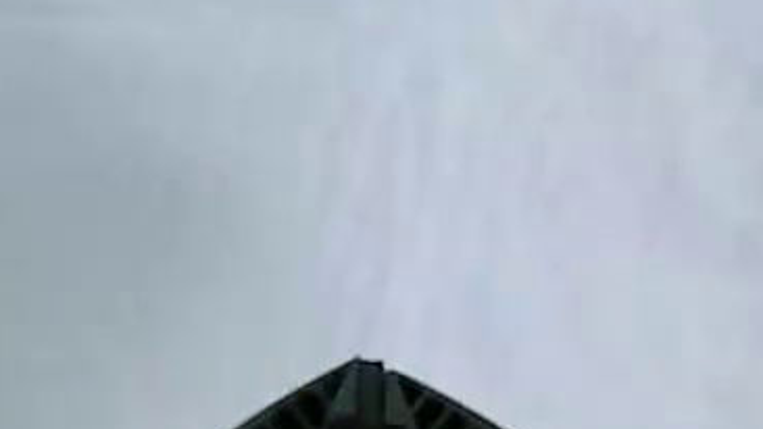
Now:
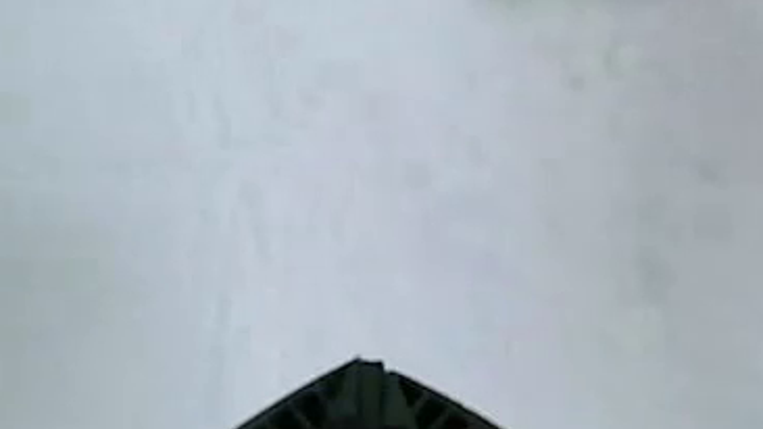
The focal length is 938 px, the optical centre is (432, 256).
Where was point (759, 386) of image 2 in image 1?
out of view
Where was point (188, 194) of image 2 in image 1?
[367, 144]
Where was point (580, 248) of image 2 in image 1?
out of view
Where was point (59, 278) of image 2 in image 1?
[183, 215]
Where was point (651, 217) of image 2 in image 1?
out of view
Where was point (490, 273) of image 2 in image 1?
[751, 340]
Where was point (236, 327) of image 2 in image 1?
[395, 332]
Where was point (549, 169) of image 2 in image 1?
out of view
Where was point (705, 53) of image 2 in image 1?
out of view
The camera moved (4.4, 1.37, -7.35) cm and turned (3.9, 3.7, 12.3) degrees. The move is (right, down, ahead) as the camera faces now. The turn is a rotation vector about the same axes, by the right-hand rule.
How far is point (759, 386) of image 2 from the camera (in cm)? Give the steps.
Same point in image 1: out of view, so can't triangulate
Estimated depth ≈ 27.4 cm
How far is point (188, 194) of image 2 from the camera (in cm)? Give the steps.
Same point in image 1: (367, 144)
Lens distortion: small
With the camera's turn undone = (367, 144) rotated by (-3.9, -3.7, -12.3) degrees = (291, 230)
Shift in x = 291 - 188 = 103 px
Pixels from centre = 291 - 432 = -141 px
Depth = (focal length · move right - pixels from centre · move ahead) / shift = (938 · 4.4 - (-141) · (-7.35)) / 103 = (4127.2 - 1036.35) / 103 = 3090.85 / 103 = 30.0 cm
